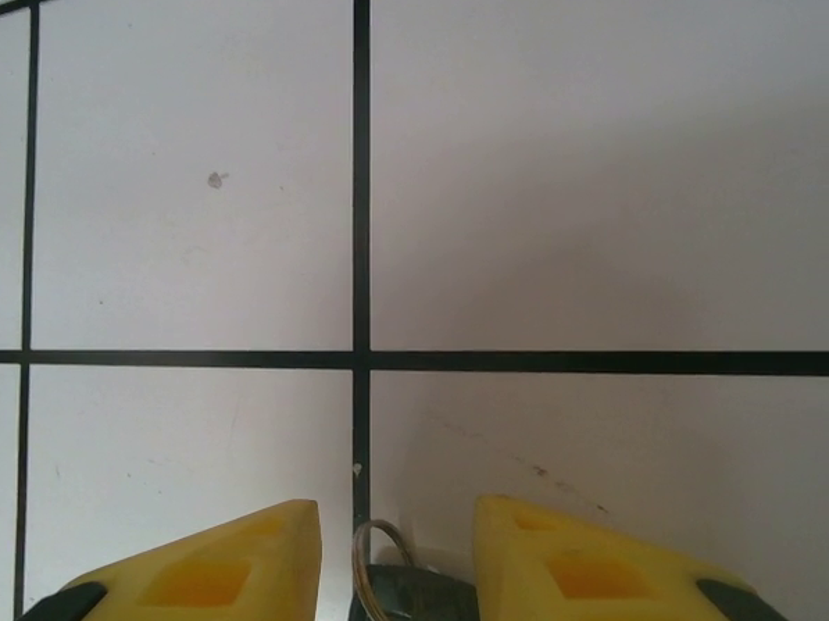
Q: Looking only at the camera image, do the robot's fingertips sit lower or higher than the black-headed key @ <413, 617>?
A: Higher.
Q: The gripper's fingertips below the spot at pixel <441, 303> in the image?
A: Yes.
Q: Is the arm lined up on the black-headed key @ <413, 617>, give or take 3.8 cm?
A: Yes.
